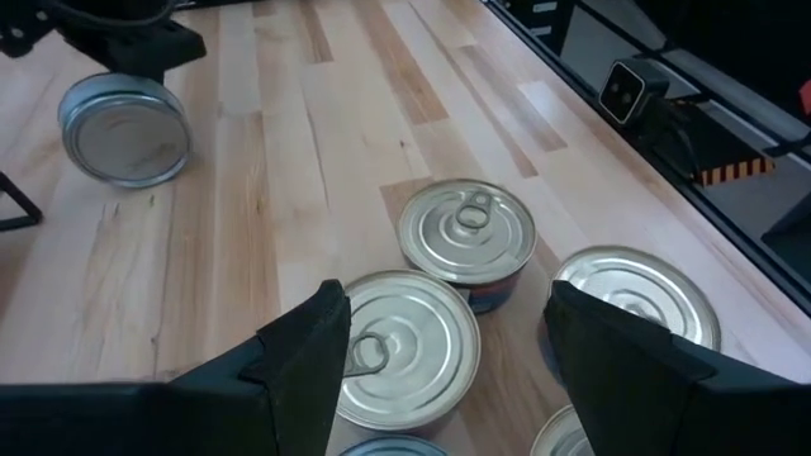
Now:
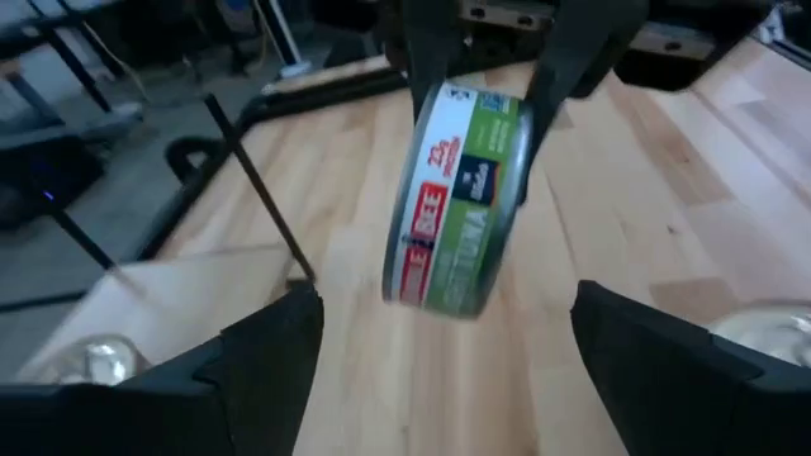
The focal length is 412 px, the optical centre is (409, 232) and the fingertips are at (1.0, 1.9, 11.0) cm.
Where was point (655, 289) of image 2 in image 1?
[384, 189]
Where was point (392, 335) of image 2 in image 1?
[140, 252]
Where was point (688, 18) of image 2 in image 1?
out of view
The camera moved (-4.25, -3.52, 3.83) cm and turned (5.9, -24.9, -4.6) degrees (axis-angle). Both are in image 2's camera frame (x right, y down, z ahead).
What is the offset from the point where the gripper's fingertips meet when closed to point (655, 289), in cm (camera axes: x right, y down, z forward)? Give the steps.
In image 1: (384, 189)
Lens distortion: small
Without the rotation = (384, 189) rotated by (-5.9, 24.9, 4.6) degrees = (572, 236)
Shift in x = 572 - 655 = -83 px
Pixels from centre = 572 - 409 = 163 px
Depth = (focal length × move right - pixels from centre × move ahead) / shift = (412 × (-4.25) - 163 × 3.83) / (-83) = (-1751 - 624.29) / (-83) = -2375.29 / (-83) = 28.6 cm
Right of the camera ≈ 17.3 cm
Down from the camera ≈ 4.0 cm
Offset = (right, down, depth) - fingertips = (17.3, 4.0, 28.6) - (1.0, 1.9, 11.0) = (16.3, 2.1, 17.6) cm
Between the fingers? no
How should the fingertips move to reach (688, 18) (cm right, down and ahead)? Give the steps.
In image 1: out of view, so can't triangulate
Depth by eye ≈ 15.4 cm
Right of the camera ≈ 10.6 cm
Down from the camera ≈ -8.1 cm
Offset = (right, down, depth) - fingertips = (10.6, -8.1, 15.4) - (1.0, 1.9, 11.0) = (9.6, -10.0, 4.4) cm
Between the fingers? no
